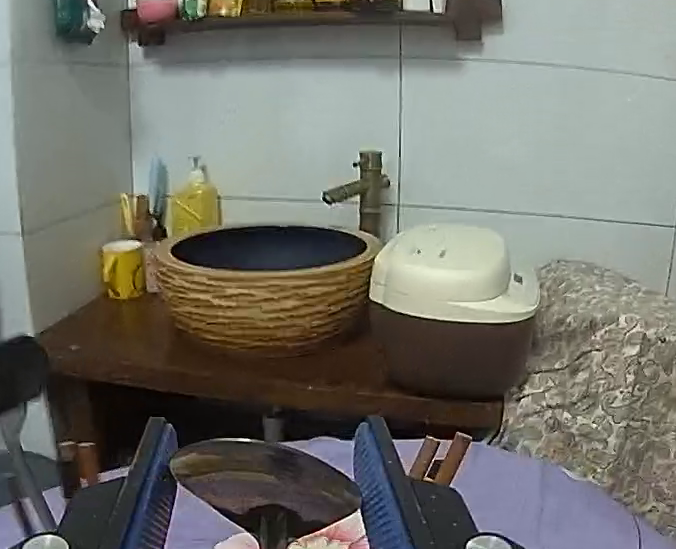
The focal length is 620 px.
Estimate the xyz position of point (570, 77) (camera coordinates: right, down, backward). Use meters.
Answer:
(0.466, -0.384, -1.114)

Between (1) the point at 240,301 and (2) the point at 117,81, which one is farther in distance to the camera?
(2) the point at 117,81

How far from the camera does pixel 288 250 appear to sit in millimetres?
1166

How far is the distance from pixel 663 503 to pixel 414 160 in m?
0.786

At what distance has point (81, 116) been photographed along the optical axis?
3.612 feet

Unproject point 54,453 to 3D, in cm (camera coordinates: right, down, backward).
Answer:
(-54.6, 35.2, -107.3)

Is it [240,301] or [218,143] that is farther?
[218,143]

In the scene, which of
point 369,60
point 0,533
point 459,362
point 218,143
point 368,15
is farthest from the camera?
point 218,143

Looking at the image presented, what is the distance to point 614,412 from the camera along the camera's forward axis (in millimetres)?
756

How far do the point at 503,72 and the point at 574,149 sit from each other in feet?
0.676

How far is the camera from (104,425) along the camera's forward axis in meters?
1.020

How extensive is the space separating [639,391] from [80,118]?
1080 millimetres

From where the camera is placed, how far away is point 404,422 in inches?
32.77

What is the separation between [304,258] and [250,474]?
1031 mm

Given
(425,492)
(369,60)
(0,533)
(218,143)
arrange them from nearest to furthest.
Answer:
1. (425,492)
2. (0,533)
3. (369,60)
4. (218,143)

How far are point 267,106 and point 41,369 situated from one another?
1147 millimetres

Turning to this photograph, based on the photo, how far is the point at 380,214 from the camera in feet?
3.945

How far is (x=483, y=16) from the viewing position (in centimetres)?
107.0

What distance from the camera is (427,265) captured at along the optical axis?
2.574 ft

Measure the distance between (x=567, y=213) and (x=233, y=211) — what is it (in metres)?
0.702

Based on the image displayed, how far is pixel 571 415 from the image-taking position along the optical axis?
0.785 meters

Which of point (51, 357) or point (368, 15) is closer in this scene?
point (51, 357)

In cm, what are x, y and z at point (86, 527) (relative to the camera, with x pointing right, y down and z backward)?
(-3.7, 3.9, -8.2)
